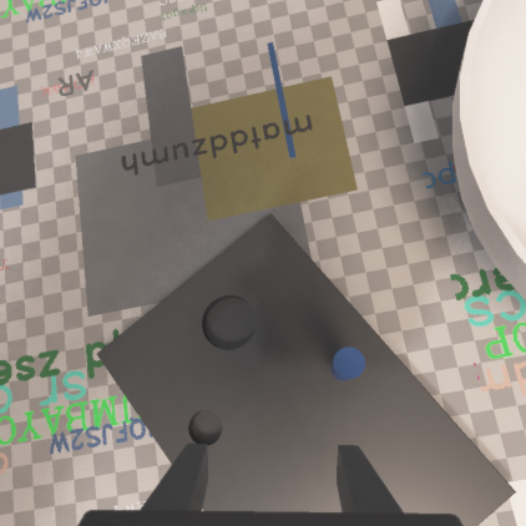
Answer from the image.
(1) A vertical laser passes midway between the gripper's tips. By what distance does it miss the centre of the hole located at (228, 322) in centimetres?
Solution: About 6.1 centimeters.
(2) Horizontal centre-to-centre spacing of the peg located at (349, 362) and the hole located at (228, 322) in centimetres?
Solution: About 5.9 centimeters.
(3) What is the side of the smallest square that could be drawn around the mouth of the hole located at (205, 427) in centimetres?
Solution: About 1.6 centimeters.
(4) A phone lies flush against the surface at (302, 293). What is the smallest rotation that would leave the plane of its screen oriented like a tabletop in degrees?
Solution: About 0°.
